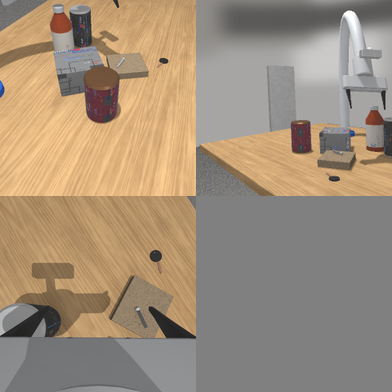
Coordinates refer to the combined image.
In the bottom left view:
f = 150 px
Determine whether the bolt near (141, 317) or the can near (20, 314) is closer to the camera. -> The can
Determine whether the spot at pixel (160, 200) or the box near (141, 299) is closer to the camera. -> The box near (141, 299)
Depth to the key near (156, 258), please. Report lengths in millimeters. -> 333mm
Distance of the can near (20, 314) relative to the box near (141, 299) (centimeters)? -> 21.9cm
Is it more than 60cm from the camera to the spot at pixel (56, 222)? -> No
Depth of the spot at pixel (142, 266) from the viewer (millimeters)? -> 332mm
